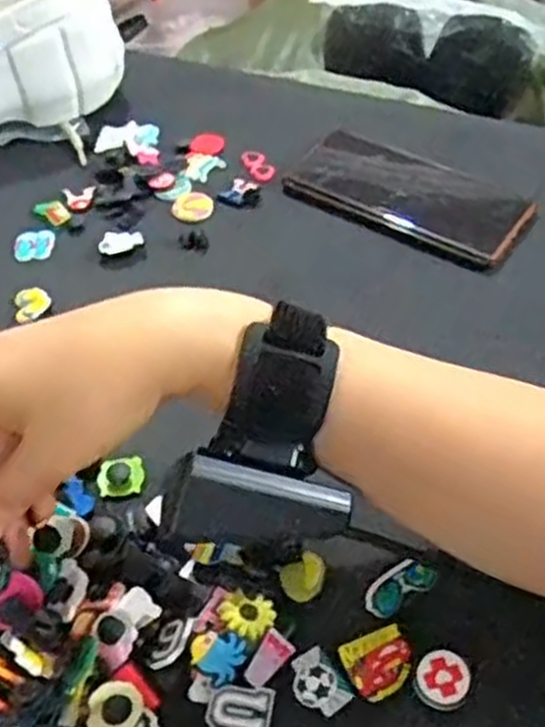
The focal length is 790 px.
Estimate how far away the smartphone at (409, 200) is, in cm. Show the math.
Opposite edges: (302, 158), (517, 244)
True span parallel to the image plane ≈ 15.5 cm
Apparent span = √((517 - 302)² + (244 - 158)²) = 232 px
Distance = focal length · true span / apparent span = 790 · 15.5 / 232 = 52.8 cm
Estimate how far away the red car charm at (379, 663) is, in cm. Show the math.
Opposite edges: (347, 678), (411, 649)
True span parallel to the image plane ≈ 2.9 cm
Apparent span = √((411 - 347)² + (678 - 649)²) = 70 px
Distance = focal length · true span / apparent span = 790 · 2.9 / 70 = 32.7 cm
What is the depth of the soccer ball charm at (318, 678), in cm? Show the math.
Opposite edges: (296, 656), (337, 713)
True span parallel to the image plane ≈ 2.9 cm
Apparent span = √((337 - 296)² + (713 - 656)²) = 70 px
Distance = focal length · true span / apparent span = 790 · 2.9 / 70 = 32.7 cm
